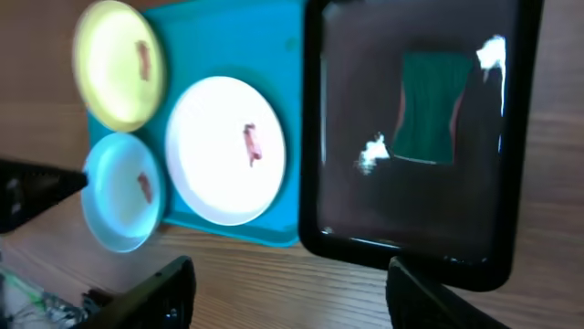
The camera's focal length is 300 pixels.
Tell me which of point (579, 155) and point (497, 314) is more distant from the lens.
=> Point (497, 314).
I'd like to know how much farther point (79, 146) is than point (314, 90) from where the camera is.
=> About 243 mm.
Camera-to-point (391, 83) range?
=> Its depth is about 293 mm.
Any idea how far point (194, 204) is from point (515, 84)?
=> Estimated: 381 mm.
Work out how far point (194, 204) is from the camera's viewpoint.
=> Roughly 410 mm.
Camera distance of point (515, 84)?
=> Around 248 mm.
